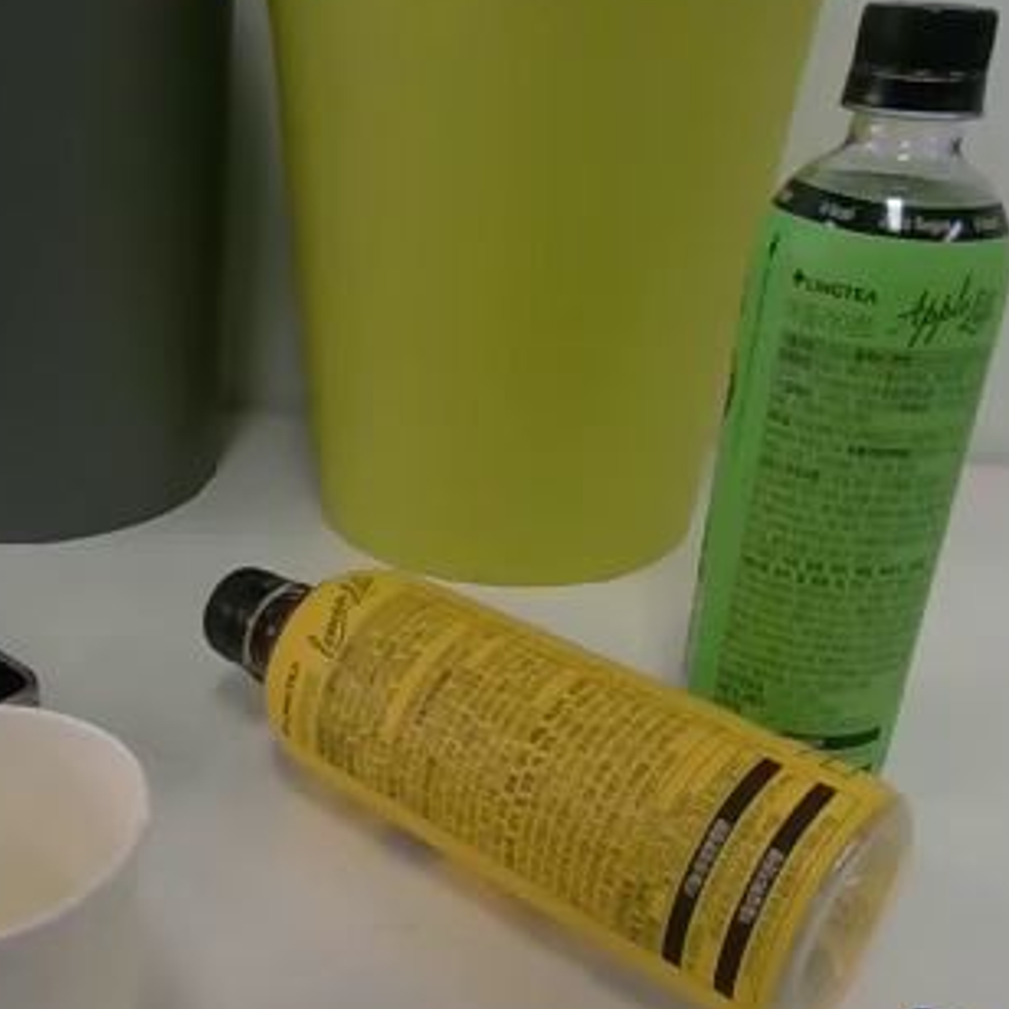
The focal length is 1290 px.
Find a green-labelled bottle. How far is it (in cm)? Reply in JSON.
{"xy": [869, 312], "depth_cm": 29.6}
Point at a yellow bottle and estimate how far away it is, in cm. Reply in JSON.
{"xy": [755, 879], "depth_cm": 26.6}
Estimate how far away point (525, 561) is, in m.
0.487
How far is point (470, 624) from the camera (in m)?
0.330
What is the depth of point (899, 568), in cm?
33.1
